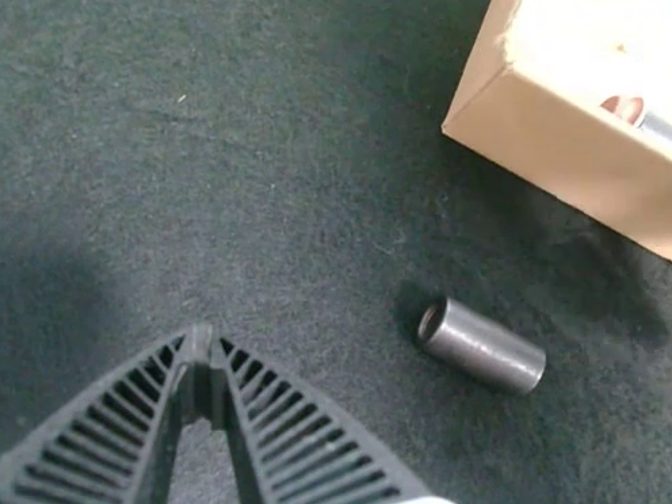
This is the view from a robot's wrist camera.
[INFO] the loose sleeve width (real) (m): 0.016
